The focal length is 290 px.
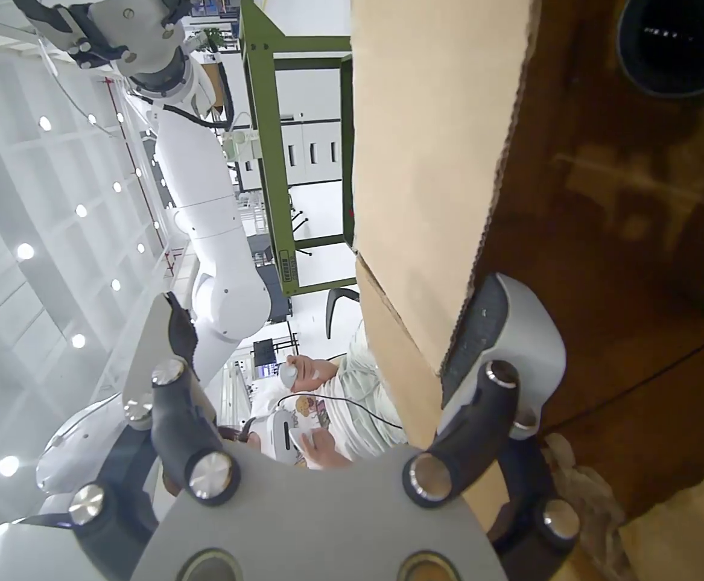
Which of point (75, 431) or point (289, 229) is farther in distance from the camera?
point (289, 229)

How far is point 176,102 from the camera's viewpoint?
0.959 feet

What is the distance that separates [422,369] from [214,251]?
344 millimetres

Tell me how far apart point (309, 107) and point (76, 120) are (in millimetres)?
6388

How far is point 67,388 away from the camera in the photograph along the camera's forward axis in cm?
418.7

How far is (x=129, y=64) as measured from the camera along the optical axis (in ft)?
0.728

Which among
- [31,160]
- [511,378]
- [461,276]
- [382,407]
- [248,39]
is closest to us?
[511,378]

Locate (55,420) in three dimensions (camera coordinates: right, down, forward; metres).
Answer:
(-4.533, 2.020, 3.880)

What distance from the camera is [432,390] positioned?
0.135 meters

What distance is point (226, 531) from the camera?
50mm

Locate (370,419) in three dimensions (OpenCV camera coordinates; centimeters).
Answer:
(4.2, 33.2, 74.9)

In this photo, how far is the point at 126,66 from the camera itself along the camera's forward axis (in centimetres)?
22.1

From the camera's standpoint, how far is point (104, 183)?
5.359 meters

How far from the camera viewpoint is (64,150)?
4.437 meters

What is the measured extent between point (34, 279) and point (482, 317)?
20.317ft

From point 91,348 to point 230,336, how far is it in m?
6.333

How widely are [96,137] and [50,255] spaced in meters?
2.864

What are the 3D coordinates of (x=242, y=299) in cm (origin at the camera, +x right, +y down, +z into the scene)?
(-16.6, 1.4, 42.1)

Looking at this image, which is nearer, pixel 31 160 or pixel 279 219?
pixel 279 219

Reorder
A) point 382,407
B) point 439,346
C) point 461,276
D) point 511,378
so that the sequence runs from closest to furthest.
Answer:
1. point 511,378
2. point 461,276
3. point 439,346
4. point 382,407

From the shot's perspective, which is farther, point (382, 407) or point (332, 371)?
point (332, 371)

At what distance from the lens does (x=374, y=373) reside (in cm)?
81.3

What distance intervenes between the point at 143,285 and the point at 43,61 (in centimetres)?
449.4
